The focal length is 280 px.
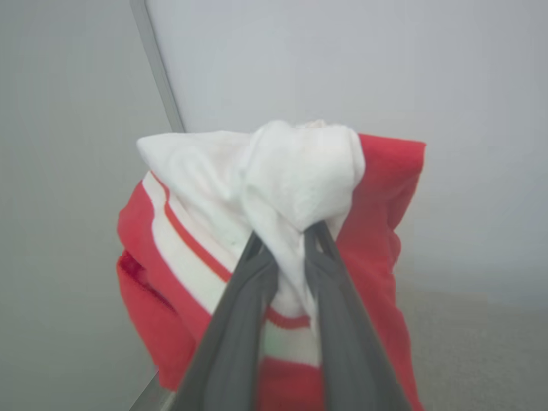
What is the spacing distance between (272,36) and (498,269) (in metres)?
0.561

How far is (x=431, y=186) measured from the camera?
44.1cm

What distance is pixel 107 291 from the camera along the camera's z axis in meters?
0.516

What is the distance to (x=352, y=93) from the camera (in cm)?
43.1

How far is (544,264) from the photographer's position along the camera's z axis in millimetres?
410

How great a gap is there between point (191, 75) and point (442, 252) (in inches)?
23.53

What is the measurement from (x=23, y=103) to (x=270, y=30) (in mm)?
360

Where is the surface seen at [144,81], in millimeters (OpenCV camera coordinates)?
(-238, -229, 526)

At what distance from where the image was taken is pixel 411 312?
352 mm

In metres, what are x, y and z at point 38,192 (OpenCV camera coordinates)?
(-0.325, -0.019, 0.408)

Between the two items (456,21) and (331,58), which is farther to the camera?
(331,58)

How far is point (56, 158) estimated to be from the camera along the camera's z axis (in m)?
0.420

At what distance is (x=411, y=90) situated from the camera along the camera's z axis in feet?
1.269

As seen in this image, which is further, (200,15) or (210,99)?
(210,99)

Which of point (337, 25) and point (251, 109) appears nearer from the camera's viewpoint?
point (337, 25)

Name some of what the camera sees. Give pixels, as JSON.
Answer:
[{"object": "garment", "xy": [305, 176]}]

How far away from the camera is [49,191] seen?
42.1 centimetres

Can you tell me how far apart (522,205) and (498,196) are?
37 millimetres
